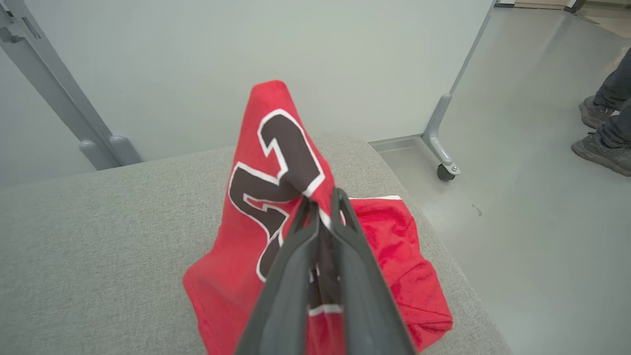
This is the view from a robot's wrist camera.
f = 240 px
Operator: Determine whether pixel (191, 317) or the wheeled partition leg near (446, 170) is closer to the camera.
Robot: Between pixel (191, 317) and the wheeled partition leg near (446, 170), the one that comes first in depth is pixel (191, 317).
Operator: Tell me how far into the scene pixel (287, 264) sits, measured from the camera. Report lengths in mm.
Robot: The z-distance from the camera to pixel (287, 264) is 69 mm.
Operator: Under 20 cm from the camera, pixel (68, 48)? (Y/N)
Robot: N
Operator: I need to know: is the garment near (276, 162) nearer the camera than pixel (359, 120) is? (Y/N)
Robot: Y
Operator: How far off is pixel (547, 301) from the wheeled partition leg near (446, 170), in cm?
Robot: Pixel (547, 301) lies at a distance from the wheeled partition leg near (446, 170) of about 48 cm.
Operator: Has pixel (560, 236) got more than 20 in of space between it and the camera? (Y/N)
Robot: Y
